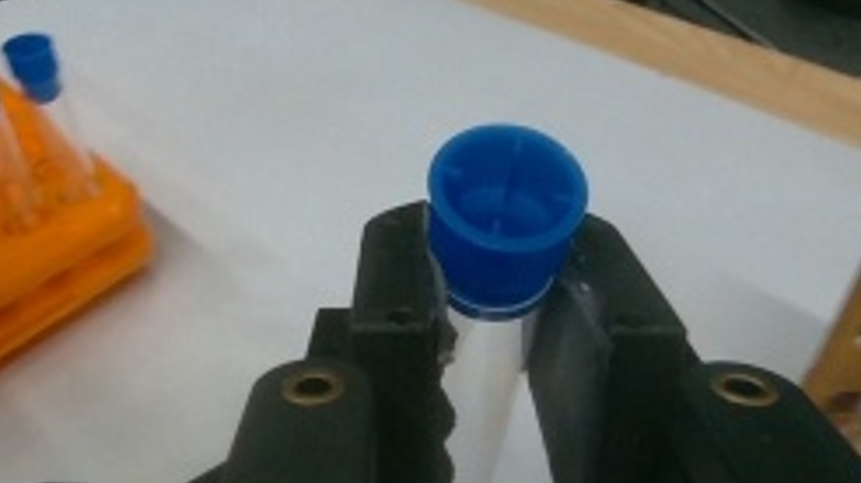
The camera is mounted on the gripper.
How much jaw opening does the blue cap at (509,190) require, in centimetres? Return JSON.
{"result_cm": 1.3}

